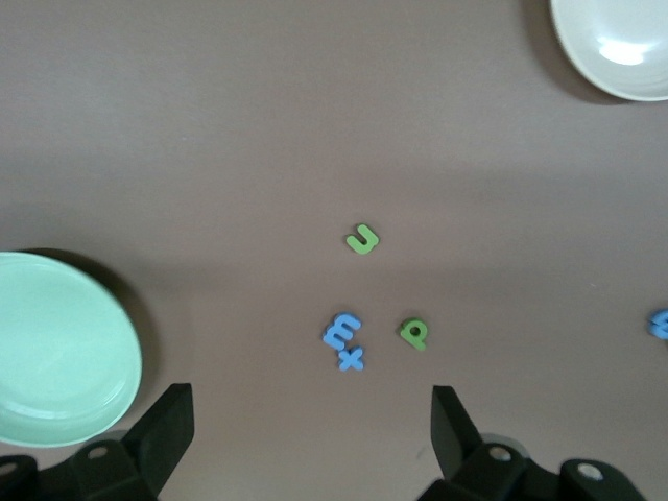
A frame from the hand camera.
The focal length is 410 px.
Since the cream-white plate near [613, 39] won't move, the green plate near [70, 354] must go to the right in the image to meet it.
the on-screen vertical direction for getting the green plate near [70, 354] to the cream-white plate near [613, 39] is up
